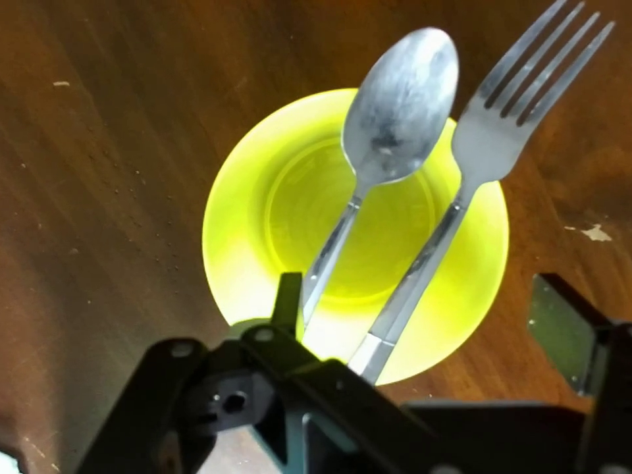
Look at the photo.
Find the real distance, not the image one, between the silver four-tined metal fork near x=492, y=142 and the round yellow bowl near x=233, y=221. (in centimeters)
10.9 centimeters
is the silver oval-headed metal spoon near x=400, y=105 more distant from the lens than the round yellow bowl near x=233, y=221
nope
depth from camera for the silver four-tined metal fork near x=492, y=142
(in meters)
0.175 meters
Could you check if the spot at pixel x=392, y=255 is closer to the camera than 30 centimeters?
yep
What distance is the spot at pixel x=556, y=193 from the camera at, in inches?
9.1 inches
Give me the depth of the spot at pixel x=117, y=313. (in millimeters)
251 millimeters
